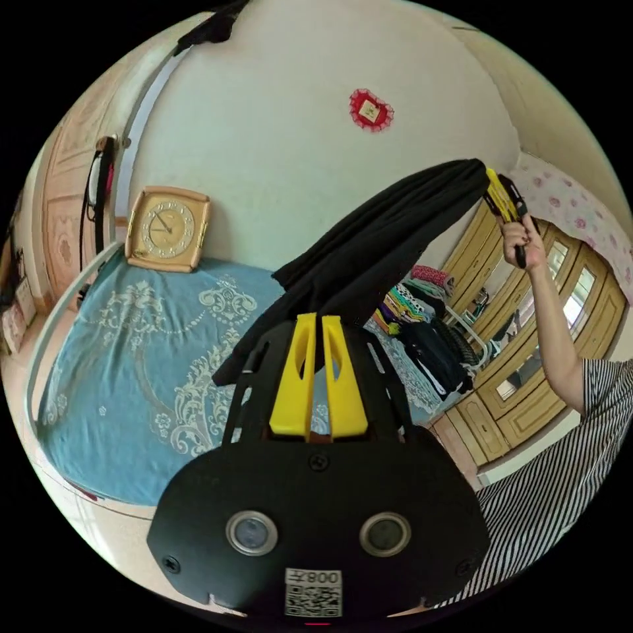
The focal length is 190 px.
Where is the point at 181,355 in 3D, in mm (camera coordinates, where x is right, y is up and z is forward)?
(-564, -140, 638)

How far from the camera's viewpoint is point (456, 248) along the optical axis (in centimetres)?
215.0

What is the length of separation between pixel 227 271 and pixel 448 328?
209.2cm

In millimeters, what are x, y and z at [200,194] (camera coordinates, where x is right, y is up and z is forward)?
(-741, 795, 862)

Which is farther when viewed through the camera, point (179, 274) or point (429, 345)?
point (429, 345)

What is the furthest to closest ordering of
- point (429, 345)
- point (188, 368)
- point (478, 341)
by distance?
point (478, 341) > point (429, 345) > point (188, 368)

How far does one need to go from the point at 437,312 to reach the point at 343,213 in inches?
58.35

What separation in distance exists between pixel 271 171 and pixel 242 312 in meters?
0.958

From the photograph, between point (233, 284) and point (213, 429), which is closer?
point (213, 429)

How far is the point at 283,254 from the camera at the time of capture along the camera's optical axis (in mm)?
1443

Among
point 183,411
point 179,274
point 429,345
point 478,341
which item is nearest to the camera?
point 183,411

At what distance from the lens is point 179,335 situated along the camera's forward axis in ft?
2.279

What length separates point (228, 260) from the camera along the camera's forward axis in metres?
1.297

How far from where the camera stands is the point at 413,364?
1.253 m

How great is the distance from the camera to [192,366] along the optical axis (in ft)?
2.079

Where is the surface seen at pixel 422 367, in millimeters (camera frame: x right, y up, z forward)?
(744, -327, 1185)

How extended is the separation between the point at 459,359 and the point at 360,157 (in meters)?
1.861

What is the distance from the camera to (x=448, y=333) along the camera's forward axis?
1.557 metres

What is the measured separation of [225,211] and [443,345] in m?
1.870

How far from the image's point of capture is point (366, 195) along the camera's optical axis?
132.1cm

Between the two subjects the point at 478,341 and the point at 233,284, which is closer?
the point at 233,284

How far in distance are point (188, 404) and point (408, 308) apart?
5.154ft

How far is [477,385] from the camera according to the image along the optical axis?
181.4 centimetres
